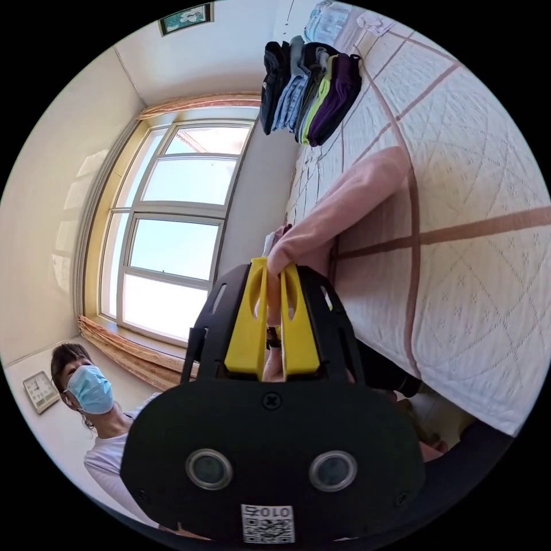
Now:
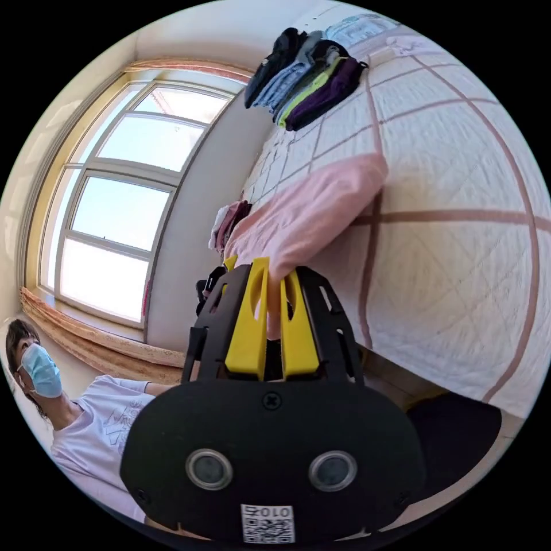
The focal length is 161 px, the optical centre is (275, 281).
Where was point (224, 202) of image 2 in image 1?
[270, 228]
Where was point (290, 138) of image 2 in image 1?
[317, 154]
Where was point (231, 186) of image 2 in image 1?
[275, 211]
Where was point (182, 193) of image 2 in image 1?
[229, 224]
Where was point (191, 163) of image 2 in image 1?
[232, 195]
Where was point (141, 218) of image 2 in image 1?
[196, 252]
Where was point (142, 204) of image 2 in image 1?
[195, 238]
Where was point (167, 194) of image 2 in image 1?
[216, 227]
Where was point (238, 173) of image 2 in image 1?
[278, 196]
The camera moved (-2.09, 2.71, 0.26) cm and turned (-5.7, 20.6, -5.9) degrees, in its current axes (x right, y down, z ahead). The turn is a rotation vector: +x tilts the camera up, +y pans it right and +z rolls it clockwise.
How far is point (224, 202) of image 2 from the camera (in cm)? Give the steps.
Match in image 1: (270, 228)
Lens distortion: too large to triangulate
Estimated depth ≈ 111.6 cm
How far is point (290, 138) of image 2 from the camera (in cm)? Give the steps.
Match in image 1: (317, 154)
Lens distortion: too large to triangulate
Estimated depth ≈ 49.0 cm
